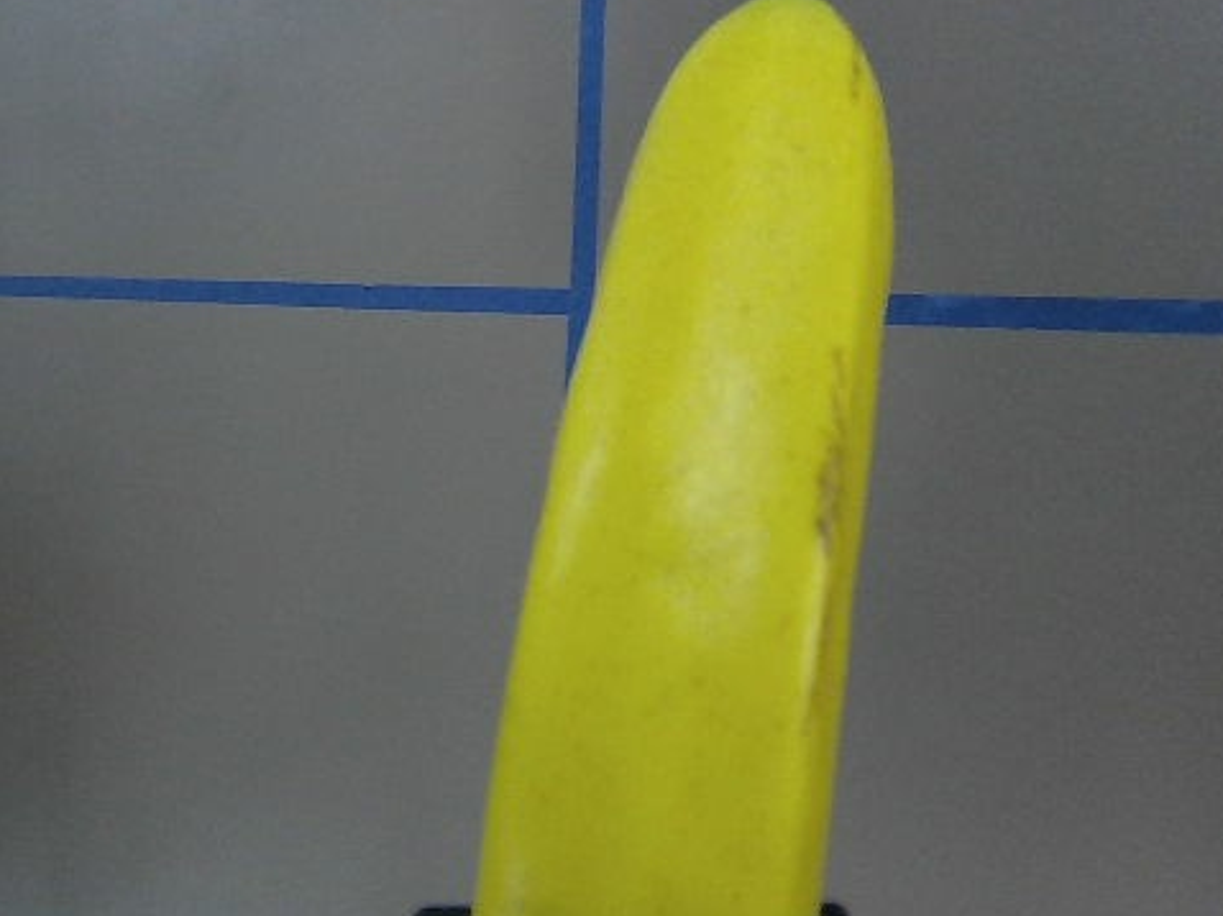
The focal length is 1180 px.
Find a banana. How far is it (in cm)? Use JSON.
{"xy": [658, 812], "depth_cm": 11.9}
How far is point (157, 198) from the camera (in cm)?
55.2
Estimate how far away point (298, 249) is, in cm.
50.7
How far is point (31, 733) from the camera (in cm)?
56.3
